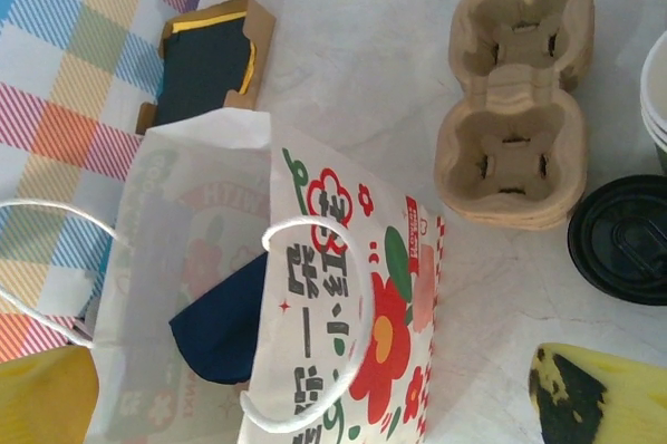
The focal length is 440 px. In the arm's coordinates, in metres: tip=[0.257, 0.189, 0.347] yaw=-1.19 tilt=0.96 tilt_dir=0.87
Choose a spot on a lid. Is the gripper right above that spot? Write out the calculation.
Lid: pixel (618, 225)
Where the gripper would land: (545, 360)
Offset right in the image: about 0.070 m
Offset up in the image: about 0.092 m
Image right, in the arm's axes = (cos(yaw), sin(yaw)) = (cos(-1.19), sin(-1.19)) = (0.372, -0.928)
Image up, in the arm's axes = (-sin(yaw), cos(yaw)) = (0.928, 0.372)
Move = offset right * image right + offset up * image up = 0.070 * (0.372, -0.928) + 0.092 * (0.928, 0.372) = (0.111, -0.031) m
Goal = tip + move = (0.257, 0.189) + (0.111, -0.031) = (0.368, 0.158) m
Distance to move = sqrt(0.111^2 + (-0.031)^2) = 0.115 m
Lined up (within 0.02 m)? 0.115 >= 0.02, so no
